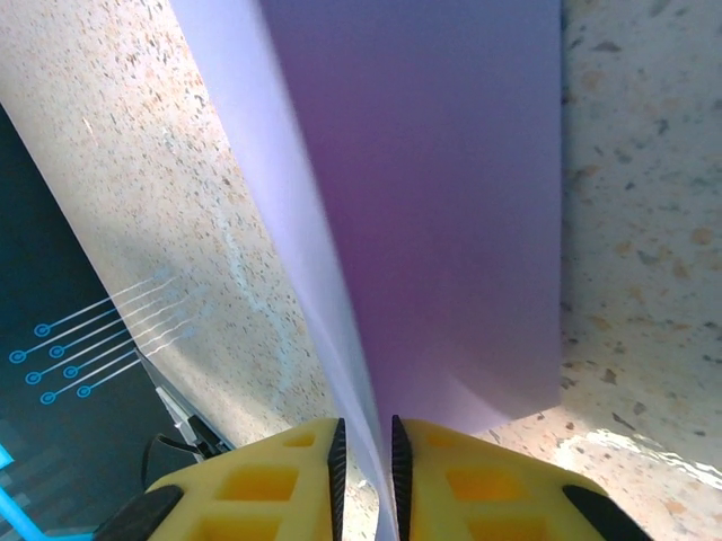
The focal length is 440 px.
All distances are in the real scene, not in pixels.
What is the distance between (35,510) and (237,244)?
70.7 centimetres

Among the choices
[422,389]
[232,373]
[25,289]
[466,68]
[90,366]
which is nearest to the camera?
[466,68]

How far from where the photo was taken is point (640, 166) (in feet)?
0.20

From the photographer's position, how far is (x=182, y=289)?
11.03 inches

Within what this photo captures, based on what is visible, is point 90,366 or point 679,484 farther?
point 90,366

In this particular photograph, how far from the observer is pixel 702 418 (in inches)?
2.79

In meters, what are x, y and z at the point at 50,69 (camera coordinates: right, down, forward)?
(-0.189, -0.125, 0.264)

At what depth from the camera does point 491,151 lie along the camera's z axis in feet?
0.23

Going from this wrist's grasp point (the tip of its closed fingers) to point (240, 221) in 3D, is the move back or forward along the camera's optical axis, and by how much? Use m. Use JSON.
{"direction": "forward", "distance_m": 0.072}

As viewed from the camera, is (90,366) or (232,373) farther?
(90,366)

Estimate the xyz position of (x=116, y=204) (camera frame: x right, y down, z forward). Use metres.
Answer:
(-0.171, -0.049, 0.305)

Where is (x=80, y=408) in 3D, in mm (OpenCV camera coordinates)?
(-413, 196, 641)

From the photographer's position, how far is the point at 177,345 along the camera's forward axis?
1.268 feet

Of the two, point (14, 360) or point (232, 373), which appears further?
point (14, 360)

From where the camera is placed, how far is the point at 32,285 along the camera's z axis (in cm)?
57.0

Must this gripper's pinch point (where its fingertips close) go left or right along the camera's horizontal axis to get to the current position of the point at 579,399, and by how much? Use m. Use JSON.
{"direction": "right", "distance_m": 0.042}

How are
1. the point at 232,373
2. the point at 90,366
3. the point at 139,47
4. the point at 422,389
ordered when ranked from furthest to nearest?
the point at 90,366 > the point at 232,373 > the point at 139,47 > the point at 422,389

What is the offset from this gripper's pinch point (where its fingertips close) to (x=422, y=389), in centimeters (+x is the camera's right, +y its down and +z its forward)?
(1.2, -1.0, 0.3)

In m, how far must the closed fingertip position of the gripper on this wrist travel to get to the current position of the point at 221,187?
0.11

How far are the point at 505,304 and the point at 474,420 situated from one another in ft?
0.10

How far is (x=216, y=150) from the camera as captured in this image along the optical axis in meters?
0.15

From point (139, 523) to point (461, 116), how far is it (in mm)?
71

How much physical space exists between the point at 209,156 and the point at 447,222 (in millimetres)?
113

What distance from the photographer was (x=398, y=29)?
0.206 ft

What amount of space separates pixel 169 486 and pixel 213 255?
0.15 m

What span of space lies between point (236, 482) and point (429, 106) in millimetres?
65

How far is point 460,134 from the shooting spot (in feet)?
0.23
